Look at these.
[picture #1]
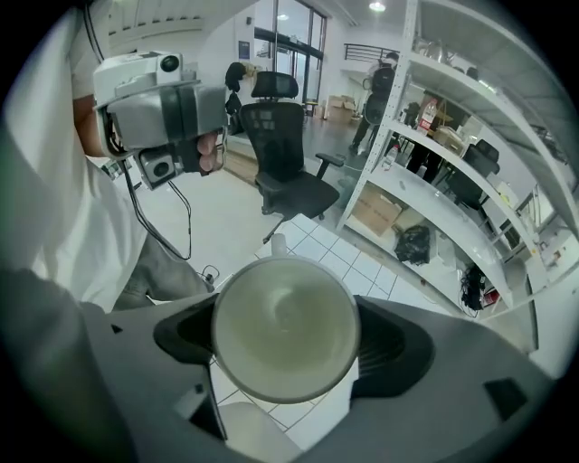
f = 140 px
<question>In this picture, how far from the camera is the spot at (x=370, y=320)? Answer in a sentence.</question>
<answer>Its depth is about 7 cm.</answer>
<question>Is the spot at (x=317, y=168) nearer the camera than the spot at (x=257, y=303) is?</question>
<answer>No.</answer>
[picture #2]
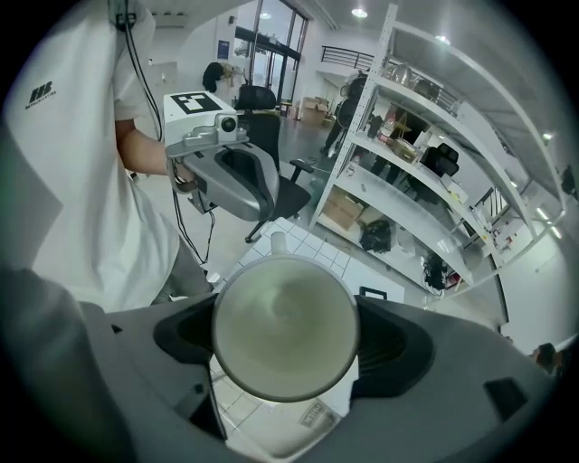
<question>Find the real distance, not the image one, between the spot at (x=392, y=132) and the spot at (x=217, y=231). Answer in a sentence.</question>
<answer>I get 181 cm.</answer>
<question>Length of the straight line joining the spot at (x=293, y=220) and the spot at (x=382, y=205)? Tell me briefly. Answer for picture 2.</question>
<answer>About 94 cm.</answer>
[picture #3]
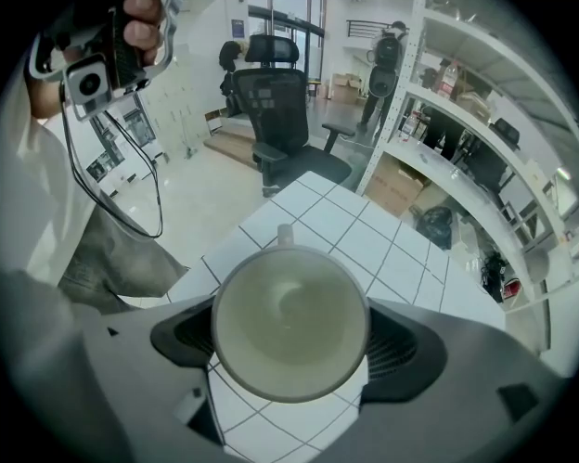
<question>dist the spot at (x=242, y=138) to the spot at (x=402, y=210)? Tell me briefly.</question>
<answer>227 cm</answer>
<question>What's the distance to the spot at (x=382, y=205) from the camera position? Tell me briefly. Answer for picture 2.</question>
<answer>101 cm.</answer>
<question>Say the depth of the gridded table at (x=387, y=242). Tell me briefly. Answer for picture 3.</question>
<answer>About 19 cm from the camera.</answer>
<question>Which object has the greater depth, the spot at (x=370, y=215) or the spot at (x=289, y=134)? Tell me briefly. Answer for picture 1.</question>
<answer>The spot at (x=370, y=215).</answer>
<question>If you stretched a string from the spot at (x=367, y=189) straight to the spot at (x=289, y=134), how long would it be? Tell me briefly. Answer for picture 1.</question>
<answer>~76 cm</answer>
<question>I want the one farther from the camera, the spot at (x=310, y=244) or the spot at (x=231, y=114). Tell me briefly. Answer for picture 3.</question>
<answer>Farther: the spot at (x=231, y=114)</answer>
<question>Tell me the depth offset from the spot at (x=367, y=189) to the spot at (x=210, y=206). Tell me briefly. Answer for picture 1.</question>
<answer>Around 53 cm deeper.</answer>
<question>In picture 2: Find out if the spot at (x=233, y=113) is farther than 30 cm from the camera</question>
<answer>No.</answer>
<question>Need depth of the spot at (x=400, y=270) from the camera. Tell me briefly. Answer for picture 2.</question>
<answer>Close to 125 cm.</answer>
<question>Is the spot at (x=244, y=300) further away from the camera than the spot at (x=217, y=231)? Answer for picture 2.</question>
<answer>No.</answer>
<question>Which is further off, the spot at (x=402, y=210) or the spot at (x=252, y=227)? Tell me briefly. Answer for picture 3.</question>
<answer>The spot at (x=402, y=210), I'd say.</answer>
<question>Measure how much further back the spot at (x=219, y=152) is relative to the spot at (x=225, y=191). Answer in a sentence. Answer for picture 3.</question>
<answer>My estimate is 45 cm.</answer>
